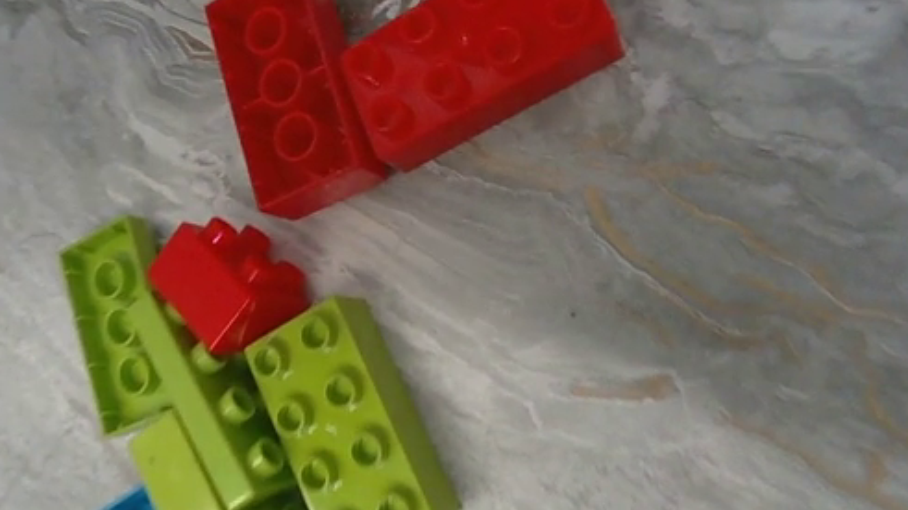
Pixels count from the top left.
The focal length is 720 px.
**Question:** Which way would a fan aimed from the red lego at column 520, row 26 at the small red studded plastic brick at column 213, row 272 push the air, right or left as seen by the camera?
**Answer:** Left.

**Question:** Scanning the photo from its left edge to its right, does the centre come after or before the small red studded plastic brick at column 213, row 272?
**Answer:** After.

